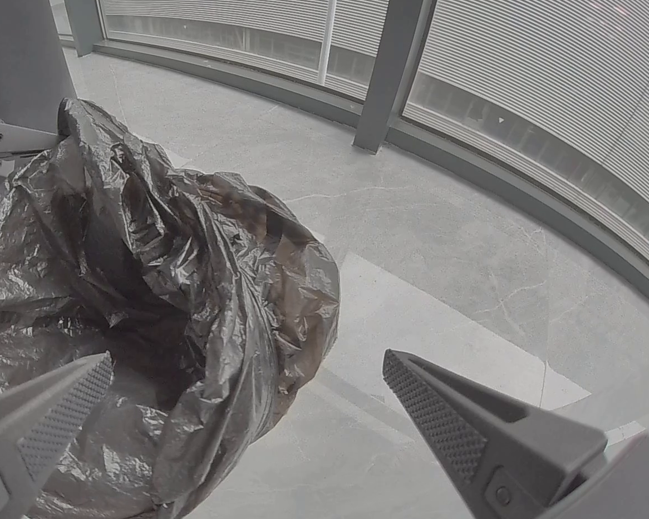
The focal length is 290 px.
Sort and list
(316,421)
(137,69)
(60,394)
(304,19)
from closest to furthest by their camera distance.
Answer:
(60,394)
(316,421)
(304,19)
(137,69)

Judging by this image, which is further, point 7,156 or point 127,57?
point 127,57

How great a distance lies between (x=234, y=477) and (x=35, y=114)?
21.19 inches

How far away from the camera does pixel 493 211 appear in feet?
2.144

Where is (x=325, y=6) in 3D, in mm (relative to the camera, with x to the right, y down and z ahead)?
(44, -644, 584)

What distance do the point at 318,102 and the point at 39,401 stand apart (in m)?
0.844

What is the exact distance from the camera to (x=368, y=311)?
17.63 inches

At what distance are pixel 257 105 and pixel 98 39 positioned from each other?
1.125 m

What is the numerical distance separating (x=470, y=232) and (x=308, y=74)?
617mm

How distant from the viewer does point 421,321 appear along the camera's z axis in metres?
0.456

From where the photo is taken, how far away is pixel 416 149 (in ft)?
2.350

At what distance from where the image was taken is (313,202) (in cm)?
55.6

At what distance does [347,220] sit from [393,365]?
1.492 feet

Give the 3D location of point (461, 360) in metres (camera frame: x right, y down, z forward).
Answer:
(0.213, 0.154, 0.435)

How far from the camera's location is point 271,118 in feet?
2.347

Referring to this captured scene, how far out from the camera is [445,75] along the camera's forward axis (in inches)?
23.88

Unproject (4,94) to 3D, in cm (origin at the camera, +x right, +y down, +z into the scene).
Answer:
(-37.4, -19.1, 16.4)

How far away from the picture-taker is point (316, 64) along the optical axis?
72.3 cm

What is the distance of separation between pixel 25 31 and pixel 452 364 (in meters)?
0.750

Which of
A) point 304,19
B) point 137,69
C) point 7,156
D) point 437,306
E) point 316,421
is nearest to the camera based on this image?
point 7,156

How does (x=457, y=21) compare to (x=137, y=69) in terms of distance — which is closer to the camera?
(x=457, y=21)

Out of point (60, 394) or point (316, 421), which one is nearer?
point (60, 394)

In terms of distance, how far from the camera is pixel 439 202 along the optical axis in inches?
24.75
